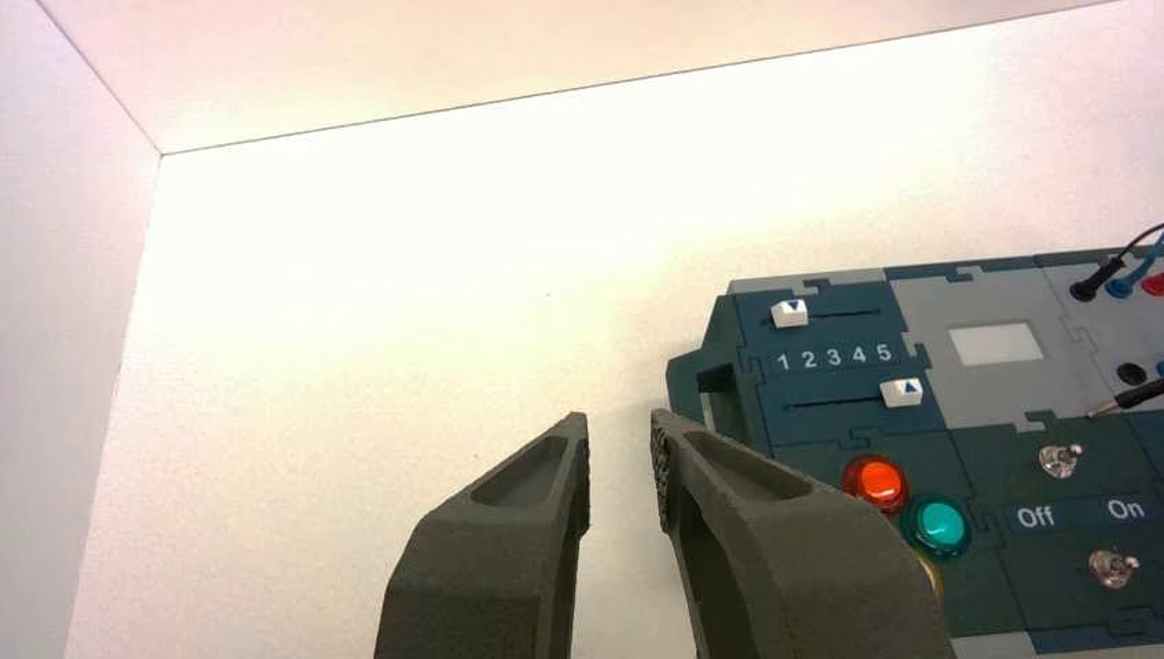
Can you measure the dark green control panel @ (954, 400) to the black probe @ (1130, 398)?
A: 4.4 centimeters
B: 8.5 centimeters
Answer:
B: 8.5 centimeters
